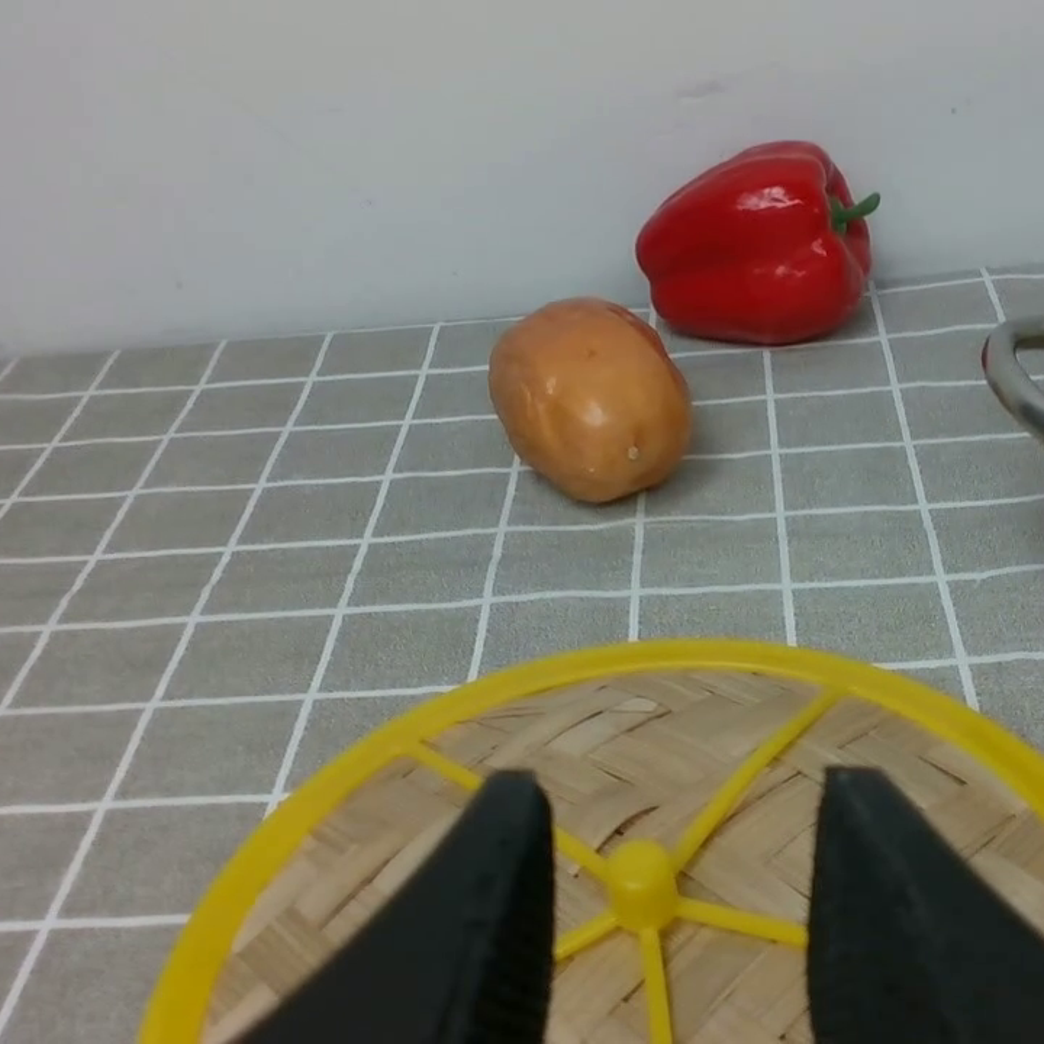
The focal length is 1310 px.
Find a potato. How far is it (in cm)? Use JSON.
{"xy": [587, 386], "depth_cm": 41.8}
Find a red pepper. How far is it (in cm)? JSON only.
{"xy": [756, 237], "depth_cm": 49.1}
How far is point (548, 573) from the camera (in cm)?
41.6
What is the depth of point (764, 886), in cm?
28.2
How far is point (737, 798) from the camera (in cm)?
30.2
